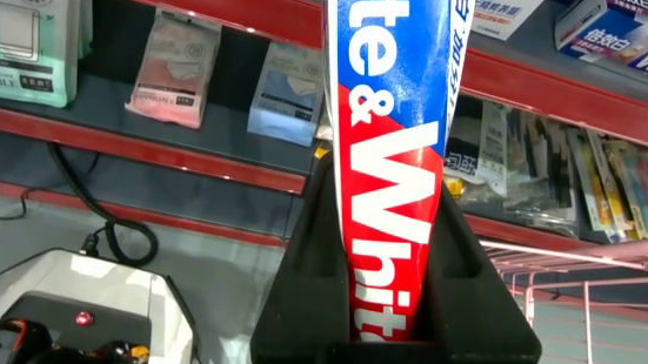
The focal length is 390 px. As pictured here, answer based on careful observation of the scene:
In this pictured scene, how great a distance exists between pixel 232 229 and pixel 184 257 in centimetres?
15.4

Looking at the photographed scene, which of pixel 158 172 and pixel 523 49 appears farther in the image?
pixel 158 172

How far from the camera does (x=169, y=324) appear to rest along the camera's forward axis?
829mm

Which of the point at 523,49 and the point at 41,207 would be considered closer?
the point at 523,49

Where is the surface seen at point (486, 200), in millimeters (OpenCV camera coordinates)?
(295, 34, 686)

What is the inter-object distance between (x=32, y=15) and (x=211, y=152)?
328mm

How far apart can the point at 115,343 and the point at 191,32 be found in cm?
64.5

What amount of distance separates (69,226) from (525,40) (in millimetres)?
1129

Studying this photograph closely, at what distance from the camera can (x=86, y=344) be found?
80.0cm

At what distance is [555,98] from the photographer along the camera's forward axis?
1.102ft

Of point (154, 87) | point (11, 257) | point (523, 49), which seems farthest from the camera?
point (11, 257)

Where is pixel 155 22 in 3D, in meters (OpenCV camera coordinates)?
(-0.301, -0.285, 0.690)

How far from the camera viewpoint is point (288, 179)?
693 millimetres

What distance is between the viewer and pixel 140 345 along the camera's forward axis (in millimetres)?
816

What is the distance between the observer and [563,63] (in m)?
0.33

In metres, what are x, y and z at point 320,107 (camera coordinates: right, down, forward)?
(-0.006, -0.135, 0.699)

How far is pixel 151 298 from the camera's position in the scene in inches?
32.86

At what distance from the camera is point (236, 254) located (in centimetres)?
108.7

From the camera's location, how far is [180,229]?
1.07m

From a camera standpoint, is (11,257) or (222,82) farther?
(11,257)

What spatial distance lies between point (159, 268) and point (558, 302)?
1245 mm

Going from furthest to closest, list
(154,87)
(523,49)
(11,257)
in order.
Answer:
(11,257) → (154,87) → (523,49)

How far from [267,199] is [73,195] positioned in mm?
486
